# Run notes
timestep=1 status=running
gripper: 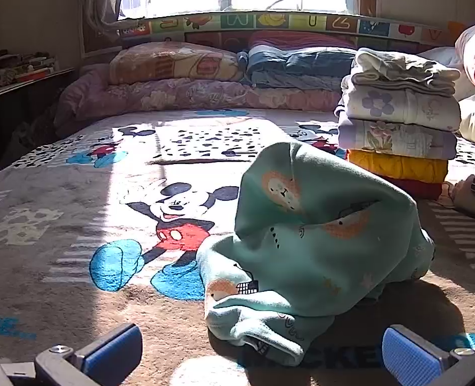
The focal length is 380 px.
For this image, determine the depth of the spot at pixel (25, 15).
1766 millimetres
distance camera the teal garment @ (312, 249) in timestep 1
364 millimetres
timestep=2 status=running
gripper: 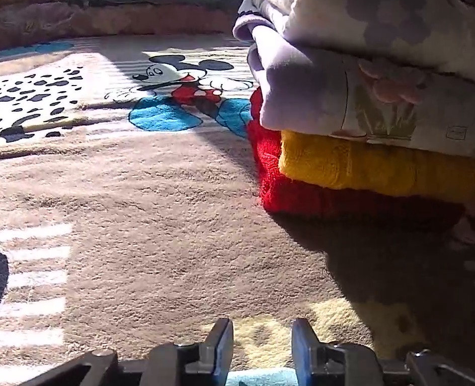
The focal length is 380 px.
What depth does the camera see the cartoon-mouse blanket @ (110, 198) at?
290 millimetres
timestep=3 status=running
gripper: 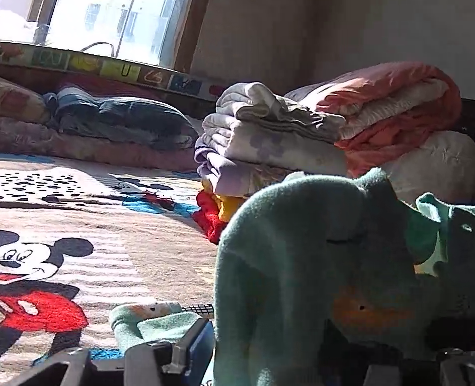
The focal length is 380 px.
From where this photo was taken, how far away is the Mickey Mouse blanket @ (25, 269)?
354 millimetres
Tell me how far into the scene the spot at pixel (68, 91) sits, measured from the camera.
1274 millimetres
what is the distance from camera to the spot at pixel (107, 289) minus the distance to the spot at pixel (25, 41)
-1093 millimetres
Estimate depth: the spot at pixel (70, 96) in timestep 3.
1225 millimetres
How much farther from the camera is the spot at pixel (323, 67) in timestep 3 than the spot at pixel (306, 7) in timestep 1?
285 millimetres
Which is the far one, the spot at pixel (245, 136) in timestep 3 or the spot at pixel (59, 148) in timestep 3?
the spot at pixel (59, 148) in timestep 3
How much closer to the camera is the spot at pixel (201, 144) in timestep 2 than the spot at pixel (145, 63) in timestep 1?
1127 millimetres
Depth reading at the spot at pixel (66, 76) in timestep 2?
569 millimetres
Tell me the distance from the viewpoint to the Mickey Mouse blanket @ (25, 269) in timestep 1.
481 millimetres
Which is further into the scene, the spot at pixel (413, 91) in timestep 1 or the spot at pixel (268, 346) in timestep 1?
the spot at pixel (413, 91) in timestep 1
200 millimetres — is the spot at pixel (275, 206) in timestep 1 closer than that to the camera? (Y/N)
N
